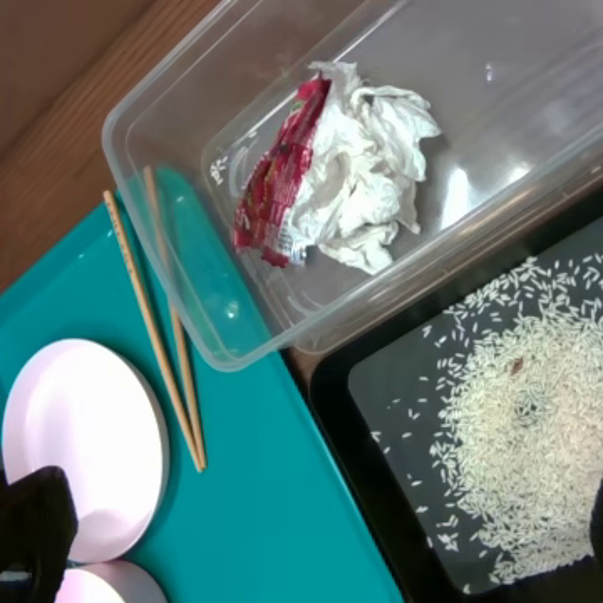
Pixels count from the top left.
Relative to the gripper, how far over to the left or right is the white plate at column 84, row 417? 21.8 cm left.
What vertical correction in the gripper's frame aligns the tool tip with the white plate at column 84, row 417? 22.1 cm down.
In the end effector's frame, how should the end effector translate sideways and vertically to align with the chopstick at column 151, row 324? 14.5 cm left and 12.8 cm down.
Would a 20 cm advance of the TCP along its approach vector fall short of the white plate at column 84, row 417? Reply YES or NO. YES.
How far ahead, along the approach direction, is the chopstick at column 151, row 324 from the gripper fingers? Around 31.5 cm.
